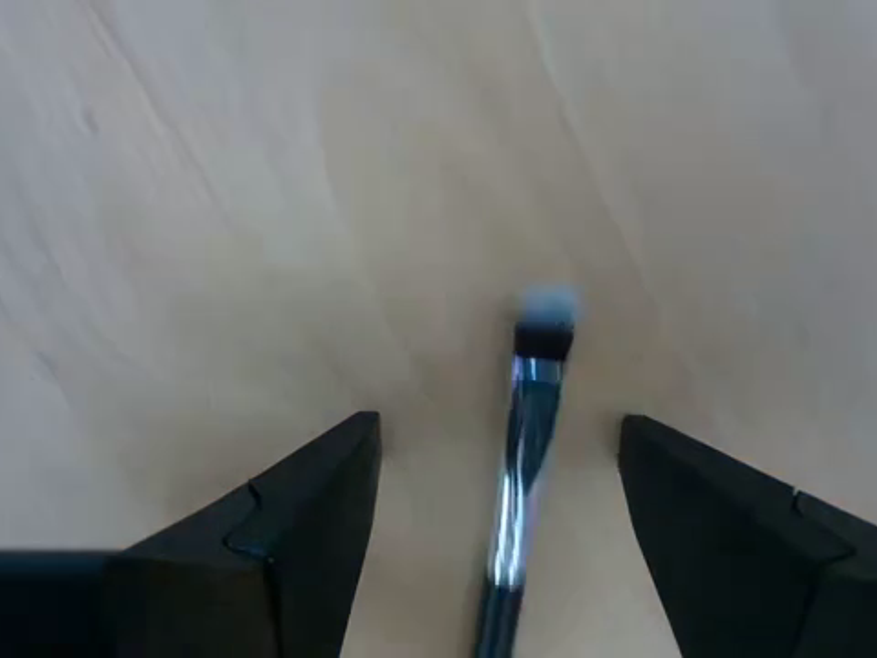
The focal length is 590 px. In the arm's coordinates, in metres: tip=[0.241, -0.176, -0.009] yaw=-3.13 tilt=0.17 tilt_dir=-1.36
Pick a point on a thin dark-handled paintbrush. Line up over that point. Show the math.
Thin dark-handled paintbrush: at (521, 439)
Spot straight below the gripper: (498, 437)
Offset right in the picture ≈ 0.004 m
Offset up in the picture ≈ 0.001 m
Picture right, in the arm's axes = (cos(yaw), sin(yaw)) = (cos(-3.13), sin(-3.13)) = (-1.000, -0.012)
Picture up, in the arm's axes = (-sin(yaw), cos(yaw)) = (0.012, -1.000)
Move = offset right · picture right + offset up · picture up = 0.004 · (-1.000, -0.012) + 0.001 · (0.012, -1.000) = (-0.004, -0.001) m
New position = tip + move = (0.241, -0.176) + (-0.004, -0.001) = (0.237, -0.177) m
Length of the move = √((-0.004)² + (-0.001)²) = 0.004 m
Lined up to begin with (within 0.02 m)? 0.004 < 0.02, so yes
